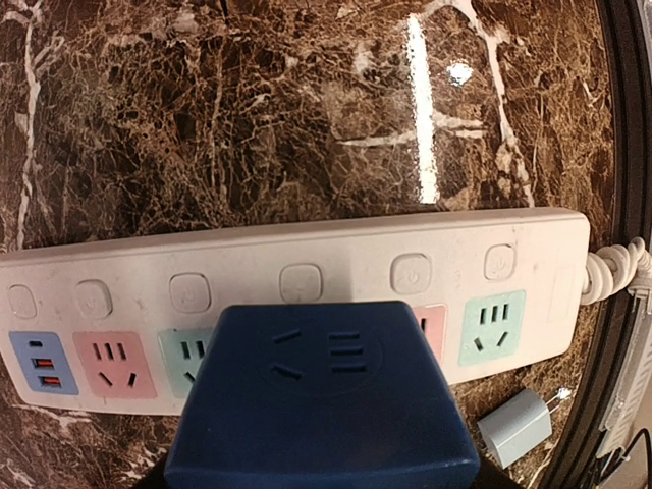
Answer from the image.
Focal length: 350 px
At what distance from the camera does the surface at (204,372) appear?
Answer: 74 millimeters
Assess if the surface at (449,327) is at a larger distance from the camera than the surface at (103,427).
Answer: no
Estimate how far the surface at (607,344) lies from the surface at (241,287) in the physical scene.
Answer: 271 millimeters
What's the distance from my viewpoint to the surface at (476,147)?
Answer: 152 millimeters
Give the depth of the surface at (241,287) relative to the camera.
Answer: 124 millimeters
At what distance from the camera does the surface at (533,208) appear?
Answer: 149 millimeters
